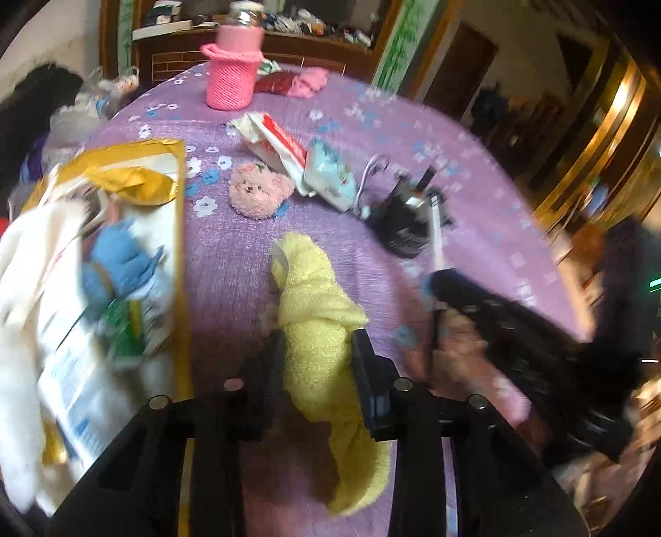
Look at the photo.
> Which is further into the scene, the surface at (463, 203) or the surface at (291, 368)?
the surface at (463, 203)
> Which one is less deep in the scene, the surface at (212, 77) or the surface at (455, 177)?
the surface at (212, 77)
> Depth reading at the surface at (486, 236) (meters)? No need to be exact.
approx. 0.31 m
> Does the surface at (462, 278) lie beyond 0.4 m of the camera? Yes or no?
no
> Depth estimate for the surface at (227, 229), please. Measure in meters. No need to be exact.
approx. 0.20 m
